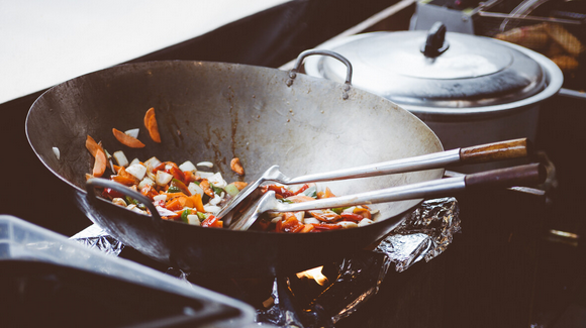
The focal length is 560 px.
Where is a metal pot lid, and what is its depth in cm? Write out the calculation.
Pixel: (434, 69)
Edge pixels: (307, 63), (544, 77)
Span in pixels = sqrt((544 - 307)^2 + (77 - 63)^2) = 237 px
Physical span ≈ 36.4 cm
Depth = focal length * physical span / span in pixels = 560 * 36.4 / 237 = 86.0 cm
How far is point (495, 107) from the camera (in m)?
0.799
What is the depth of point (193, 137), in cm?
81.1
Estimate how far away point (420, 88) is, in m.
0.820
